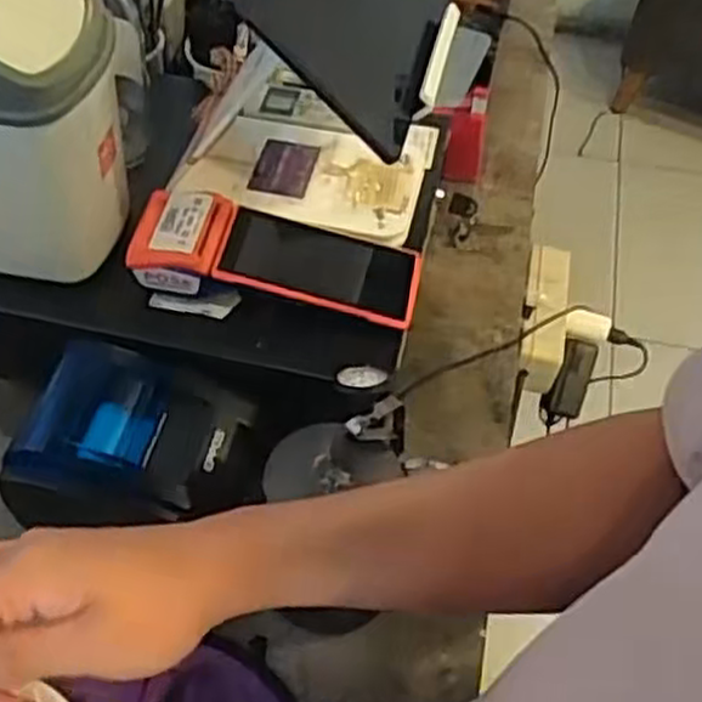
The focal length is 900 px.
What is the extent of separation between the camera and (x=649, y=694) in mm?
272

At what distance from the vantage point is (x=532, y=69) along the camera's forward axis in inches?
41.18

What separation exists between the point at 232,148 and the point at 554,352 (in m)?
0.34

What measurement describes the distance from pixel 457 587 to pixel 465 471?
2.23 inches

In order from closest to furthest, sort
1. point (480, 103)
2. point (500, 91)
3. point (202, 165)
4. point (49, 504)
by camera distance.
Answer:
point (49, 504)
point (202, 165)
point (480, 103)
point (500, 91)

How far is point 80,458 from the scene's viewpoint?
1.973ft

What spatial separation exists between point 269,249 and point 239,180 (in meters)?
0.10

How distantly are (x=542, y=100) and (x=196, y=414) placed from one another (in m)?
0.59

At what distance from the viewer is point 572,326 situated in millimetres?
860

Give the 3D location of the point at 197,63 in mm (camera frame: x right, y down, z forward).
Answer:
(-152, -280, 865)

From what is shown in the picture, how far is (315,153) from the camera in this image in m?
0.78

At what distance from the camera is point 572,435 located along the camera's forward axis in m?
0.47

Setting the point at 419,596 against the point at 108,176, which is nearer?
the point at 419,596

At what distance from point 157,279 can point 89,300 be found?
63 mm

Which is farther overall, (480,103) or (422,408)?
(480,103)

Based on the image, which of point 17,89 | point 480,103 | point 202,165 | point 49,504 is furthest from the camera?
point 480,103

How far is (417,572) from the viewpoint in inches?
17.11

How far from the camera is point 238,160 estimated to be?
2.531 feet

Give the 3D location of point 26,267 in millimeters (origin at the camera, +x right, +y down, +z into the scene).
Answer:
(-258, -66, 685)

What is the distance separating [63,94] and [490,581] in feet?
1.30

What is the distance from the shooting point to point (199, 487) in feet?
2.03

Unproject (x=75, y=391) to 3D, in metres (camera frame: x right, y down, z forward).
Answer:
(-0.209, 0.031, 0.659)

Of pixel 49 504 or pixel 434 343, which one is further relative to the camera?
pixel 434 343
